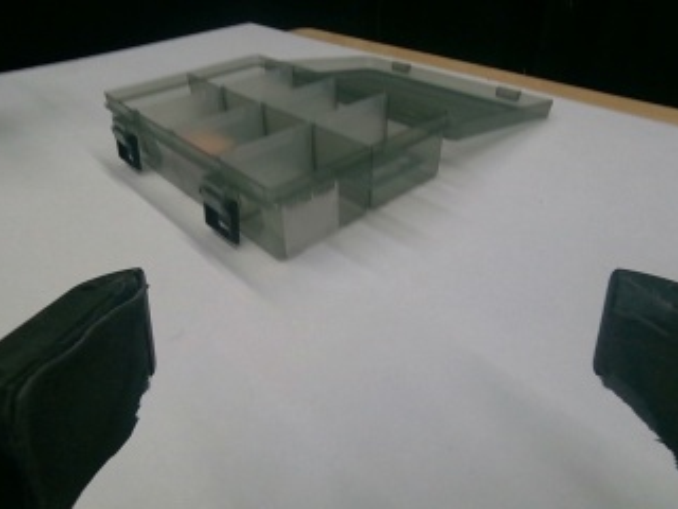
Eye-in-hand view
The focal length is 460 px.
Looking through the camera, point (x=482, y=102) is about 15.0 inches away.
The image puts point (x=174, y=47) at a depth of 22.7 inches.
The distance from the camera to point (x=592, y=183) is 11.3 inches.
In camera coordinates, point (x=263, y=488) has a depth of 5.6 inches.
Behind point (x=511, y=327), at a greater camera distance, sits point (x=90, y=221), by 2.8 inches.
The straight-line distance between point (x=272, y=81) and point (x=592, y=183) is 9.1 inches.
